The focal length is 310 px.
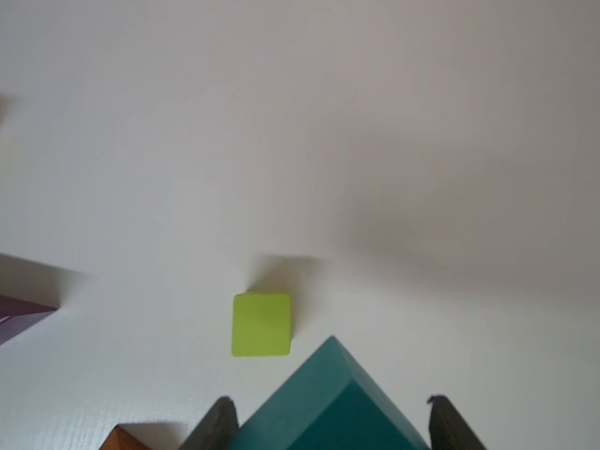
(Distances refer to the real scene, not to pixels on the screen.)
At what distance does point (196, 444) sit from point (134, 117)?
0.20 metres

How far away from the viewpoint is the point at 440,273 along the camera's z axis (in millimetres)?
204

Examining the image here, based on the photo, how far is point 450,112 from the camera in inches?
8.75

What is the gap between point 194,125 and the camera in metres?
0.21

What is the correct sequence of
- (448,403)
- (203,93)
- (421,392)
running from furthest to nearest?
1. (203,93)
2. (421,392)
3. (448,403)

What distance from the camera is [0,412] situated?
0.613ft

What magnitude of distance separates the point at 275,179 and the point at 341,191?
0.04 metres

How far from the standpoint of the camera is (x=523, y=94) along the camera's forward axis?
226 millimetres

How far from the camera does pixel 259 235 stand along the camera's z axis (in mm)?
204

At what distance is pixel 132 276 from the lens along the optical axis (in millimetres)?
199

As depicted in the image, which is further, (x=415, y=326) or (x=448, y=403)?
(x=415, y=326)

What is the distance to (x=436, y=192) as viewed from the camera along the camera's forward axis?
0.21 meters

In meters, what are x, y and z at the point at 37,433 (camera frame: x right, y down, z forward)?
(-0.146, 0.110, 0.186)

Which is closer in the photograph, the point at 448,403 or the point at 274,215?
the point at 448,403

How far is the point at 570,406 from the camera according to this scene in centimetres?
19.2

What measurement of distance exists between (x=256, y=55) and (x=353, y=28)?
0.07m

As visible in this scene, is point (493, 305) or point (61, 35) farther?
point (61, 35)

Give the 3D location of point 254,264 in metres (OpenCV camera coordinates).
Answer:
(-0.028, 0.024, 0.201)

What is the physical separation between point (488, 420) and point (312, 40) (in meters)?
0.27

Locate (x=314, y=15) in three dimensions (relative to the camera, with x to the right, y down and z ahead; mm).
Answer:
(12, -140, 231)

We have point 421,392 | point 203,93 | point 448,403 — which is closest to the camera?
point 448,403

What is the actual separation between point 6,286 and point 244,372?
14.6cm
